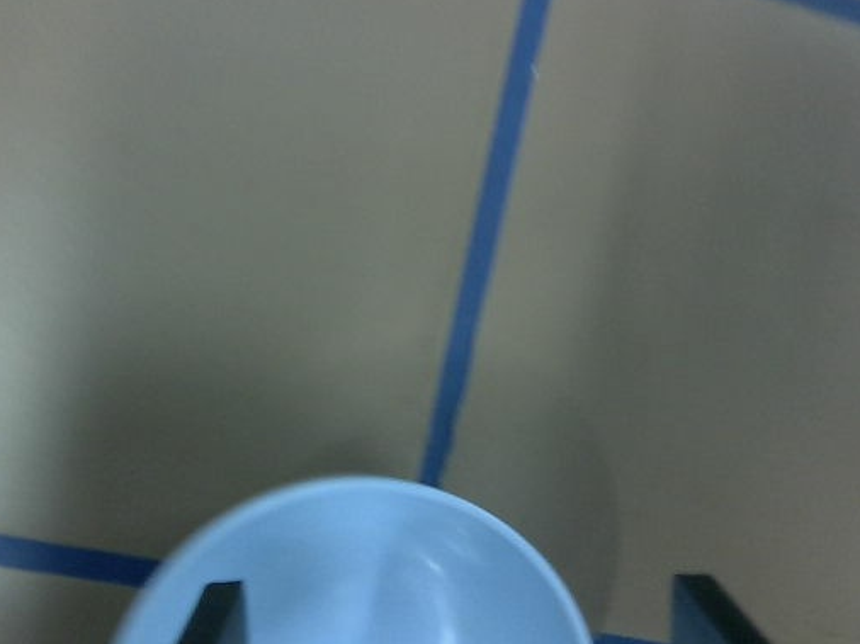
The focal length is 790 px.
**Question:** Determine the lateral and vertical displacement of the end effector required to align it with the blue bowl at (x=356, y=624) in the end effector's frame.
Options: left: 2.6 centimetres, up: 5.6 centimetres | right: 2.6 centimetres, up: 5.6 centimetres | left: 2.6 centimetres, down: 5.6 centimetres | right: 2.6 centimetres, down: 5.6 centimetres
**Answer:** left: 2.6 centimetres, down: 5.6 centimetres

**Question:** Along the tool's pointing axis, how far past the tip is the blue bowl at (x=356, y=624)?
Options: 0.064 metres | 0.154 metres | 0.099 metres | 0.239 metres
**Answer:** 0.099 metres

